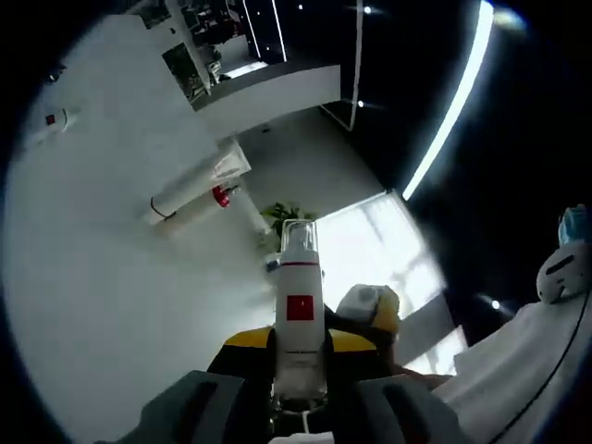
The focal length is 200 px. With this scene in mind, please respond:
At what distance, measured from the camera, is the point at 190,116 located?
0.61m

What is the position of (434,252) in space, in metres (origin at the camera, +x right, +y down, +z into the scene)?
(1.996, 0.153, 2.489)

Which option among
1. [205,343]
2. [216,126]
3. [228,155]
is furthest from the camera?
[216,126]

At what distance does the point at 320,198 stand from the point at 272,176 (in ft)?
2.65

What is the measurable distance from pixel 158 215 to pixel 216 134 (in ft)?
8.78

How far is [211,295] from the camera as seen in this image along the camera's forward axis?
1.175 feet

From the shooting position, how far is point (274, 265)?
1.10 metres

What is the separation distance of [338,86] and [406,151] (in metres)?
1.41

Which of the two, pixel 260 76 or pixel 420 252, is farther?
pixel 420 252

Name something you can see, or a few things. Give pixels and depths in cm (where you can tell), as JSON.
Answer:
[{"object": "bottles", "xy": [199, 189], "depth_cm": 23.9}, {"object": "white table", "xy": [111, 305]}]

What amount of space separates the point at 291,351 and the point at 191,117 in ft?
3.04

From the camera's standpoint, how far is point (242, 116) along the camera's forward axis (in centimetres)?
217.0

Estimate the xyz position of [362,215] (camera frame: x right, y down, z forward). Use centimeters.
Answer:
(83.1, -36.3, 264.3)

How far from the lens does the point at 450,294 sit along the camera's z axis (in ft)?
7.61

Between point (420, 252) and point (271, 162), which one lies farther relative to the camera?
point (271, 162)

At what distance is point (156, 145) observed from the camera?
1.025 ft

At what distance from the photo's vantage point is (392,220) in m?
2.62

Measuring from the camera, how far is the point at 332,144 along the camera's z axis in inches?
115.47
